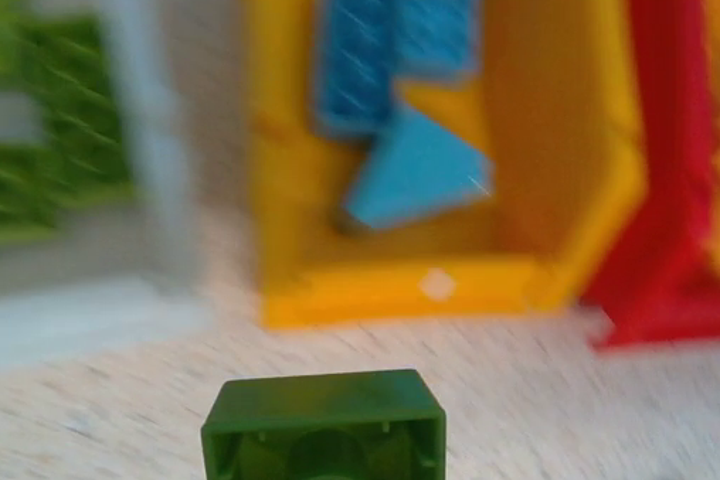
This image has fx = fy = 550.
Question: If some code reports x(the small green brick at (65, 70)) > x(the green lego at (328, 463)) for this photo, which way across the image, right or left, does its x-axis run?
Answer: Left

Question: In which direction, rightward or leftward from the camera, would a sideways sweep of the green lego at (328, 463) bring it into contact with the small green brick at (65, 70)?
Answer: Leftward

Question: If you slide a sheet of paper down over the printed photo from its top edge, which of the green lego at (328, 463) or the small green brick at (65, 70) gets hidden first?
Answer: The small green brick

Question: With a gradient filter shading the upper part of the frame, which of the small green brick at (65, 70) or the green lego at (328, 463) receives heavier shading?
Answer: The small green brick

Question: In a left-to-right scan of the image, is the yellow bin at (550, 112) met after or before the midpoint?
Answer: After

